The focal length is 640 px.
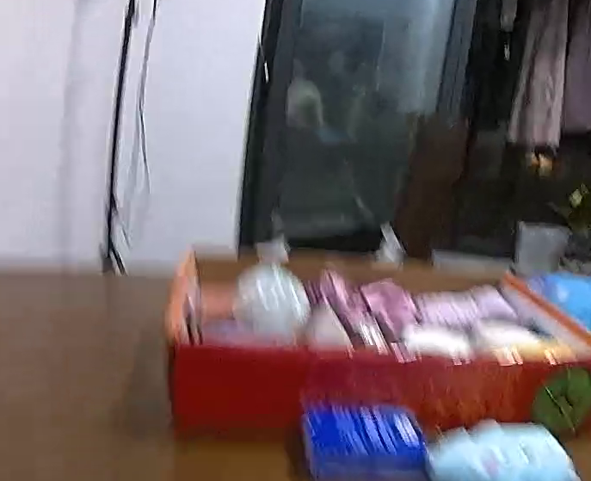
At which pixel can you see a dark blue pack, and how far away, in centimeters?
(364, 441), 36.8 centimeters

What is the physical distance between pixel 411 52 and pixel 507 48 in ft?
4.498

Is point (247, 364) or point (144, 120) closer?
point (247, 364)

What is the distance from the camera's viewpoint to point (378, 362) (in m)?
0.400

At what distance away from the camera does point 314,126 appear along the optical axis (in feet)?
6.997

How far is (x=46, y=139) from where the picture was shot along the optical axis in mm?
1802

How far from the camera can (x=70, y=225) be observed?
6.490ft

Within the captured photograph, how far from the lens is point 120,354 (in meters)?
0.528

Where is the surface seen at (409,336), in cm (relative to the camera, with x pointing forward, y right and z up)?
(54.1, 9.7, -8.2)

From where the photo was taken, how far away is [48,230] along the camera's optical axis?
189.0 cm

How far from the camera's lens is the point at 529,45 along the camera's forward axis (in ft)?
10.205

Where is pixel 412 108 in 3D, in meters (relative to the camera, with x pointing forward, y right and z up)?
(2.148, 0.384, 0.456)

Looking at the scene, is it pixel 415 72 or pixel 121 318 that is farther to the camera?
pixel 415 72

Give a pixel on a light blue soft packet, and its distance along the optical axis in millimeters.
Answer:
(504, 467), 328 millimeters

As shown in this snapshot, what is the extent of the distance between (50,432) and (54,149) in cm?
161.9

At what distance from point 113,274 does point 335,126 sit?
1507 millimetres

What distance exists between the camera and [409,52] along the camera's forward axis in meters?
2.088

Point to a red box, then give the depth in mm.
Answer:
[334,386], 401 mm

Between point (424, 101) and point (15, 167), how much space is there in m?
1.318

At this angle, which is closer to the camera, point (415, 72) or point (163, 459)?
point (163, 459)
